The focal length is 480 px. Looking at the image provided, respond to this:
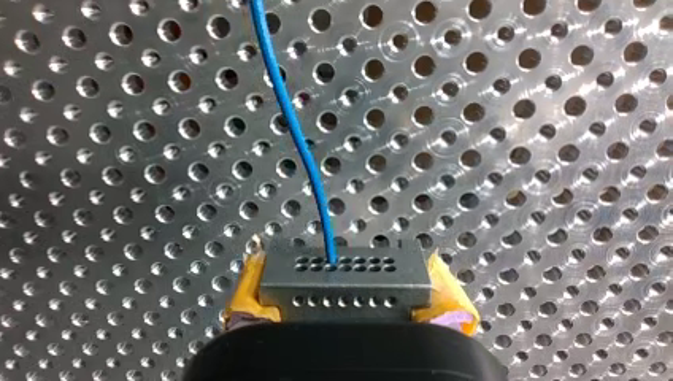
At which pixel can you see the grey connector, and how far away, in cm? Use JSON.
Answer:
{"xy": [345, 275], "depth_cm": 11.7}

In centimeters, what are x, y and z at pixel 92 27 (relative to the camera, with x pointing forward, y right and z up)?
(19.2, -9.8, 7.1)

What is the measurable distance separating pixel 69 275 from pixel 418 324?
220 mm

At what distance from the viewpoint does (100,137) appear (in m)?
0.214

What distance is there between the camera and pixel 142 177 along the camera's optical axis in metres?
0.218

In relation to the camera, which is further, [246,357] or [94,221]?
[94,221]

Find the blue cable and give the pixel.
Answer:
(297, 135)

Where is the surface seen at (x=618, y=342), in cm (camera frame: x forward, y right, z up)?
(24.4, 14.2, -7.0)

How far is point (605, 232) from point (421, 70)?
114 mm

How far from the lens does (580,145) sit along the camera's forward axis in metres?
0.201

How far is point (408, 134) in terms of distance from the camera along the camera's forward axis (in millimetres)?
203

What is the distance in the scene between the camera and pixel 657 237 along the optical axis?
216 millimetres

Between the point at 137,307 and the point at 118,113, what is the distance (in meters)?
0.102

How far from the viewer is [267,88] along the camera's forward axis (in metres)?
0.198

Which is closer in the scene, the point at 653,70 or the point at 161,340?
the point at 653,70

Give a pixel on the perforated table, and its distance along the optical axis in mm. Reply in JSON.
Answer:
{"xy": [515, 159], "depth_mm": 209}

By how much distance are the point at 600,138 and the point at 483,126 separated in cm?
4.9

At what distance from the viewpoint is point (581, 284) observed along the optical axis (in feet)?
0.751

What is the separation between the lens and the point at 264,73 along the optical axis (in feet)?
0.644

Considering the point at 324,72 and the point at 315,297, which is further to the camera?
the point at 324,72
